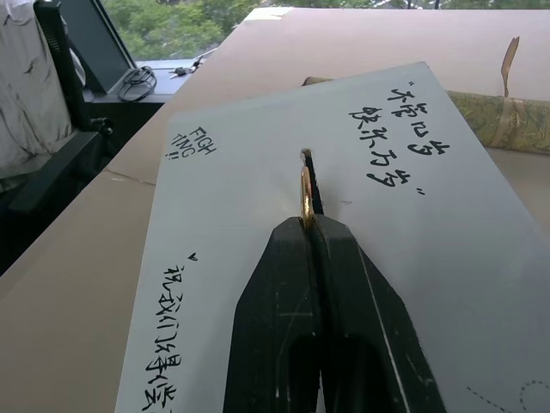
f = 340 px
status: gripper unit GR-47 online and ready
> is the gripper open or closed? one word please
closed
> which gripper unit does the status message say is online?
the status message says unit GR-47 is online.
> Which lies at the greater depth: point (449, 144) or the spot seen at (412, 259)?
Point (449, 144)
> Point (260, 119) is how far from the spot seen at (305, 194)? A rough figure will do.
~5 cm
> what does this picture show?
a black gripper with a thin, shiny gold-coloured item at its tip, above a pale board with handwriting on a table.
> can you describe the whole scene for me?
a dark gripper reaches over a pale board with black handwriting in chinese and english, and there's a thin gold-coloured item at its tip. the board lies on a light tan table with a patterned olive-brown roll behind it. a chair is off to the left, and green trees show through the window at the back.
